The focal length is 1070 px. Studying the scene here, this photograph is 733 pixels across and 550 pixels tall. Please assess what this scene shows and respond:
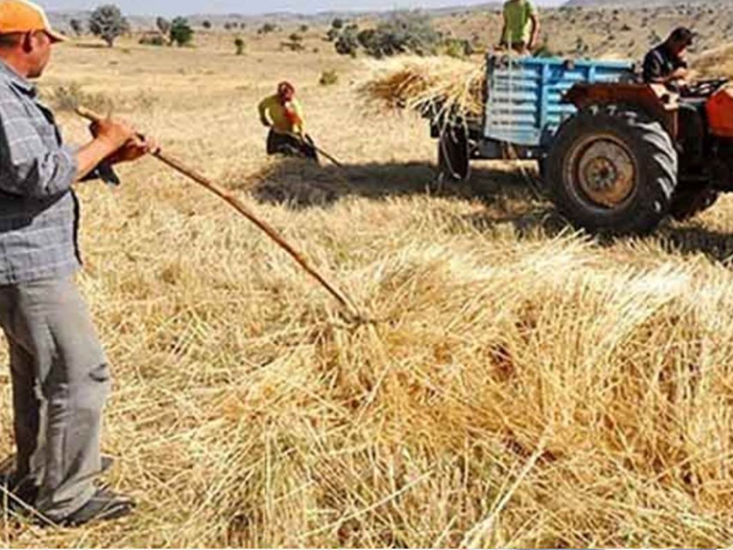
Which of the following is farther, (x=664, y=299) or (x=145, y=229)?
(x=145, y=229)

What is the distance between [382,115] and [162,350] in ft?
18.6

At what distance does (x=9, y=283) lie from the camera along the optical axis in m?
3.37

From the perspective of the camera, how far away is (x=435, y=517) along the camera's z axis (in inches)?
146

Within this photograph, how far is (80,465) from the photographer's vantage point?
3704 mm

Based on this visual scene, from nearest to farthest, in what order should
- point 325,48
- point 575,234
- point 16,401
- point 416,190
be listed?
point 16,401 → point 575,234 → point 416,190 → point 325,48

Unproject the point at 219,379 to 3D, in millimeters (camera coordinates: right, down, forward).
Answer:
(-659, 467, 4814)

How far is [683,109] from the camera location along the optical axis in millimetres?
7884

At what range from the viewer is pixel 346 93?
60.4 ft

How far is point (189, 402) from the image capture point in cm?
459

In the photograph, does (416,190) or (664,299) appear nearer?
(664,299)

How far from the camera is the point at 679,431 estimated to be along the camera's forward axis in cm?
409

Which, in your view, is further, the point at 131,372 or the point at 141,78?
the point at 141,78

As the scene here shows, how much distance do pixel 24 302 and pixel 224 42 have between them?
77.3 meters

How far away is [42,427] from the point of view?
3665mm

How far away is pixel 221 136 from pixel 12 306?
11.3 m

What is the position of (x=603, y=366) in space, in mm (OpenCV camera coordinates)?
(980, 379, 4435)

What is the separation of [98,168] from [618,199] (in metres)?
5.10

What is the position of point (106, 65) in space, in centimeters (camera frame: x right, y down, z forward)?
(-1096, -883, 4534)

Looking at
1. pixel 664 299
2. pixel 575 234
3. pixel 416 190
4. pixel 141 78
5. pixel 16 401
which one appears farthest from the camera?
pixel 141 78

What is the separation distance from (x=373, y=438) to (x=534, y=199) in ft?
19.4

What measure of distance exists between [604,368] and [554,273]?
749 mm

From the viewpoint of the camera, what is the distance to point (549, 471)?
3.94 m
